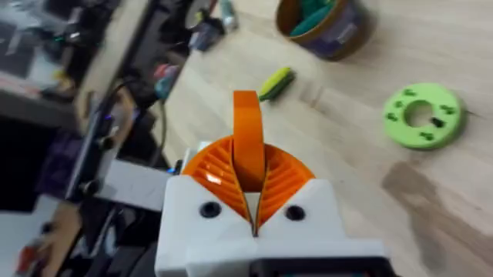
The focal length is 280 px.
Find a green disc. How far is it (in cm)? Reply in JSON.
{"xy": [427, 137], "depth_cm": 34.9}
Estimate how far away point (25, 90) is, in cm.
274.5
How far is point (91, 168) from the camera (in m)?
0.380
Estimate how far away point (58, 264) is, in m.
1.559
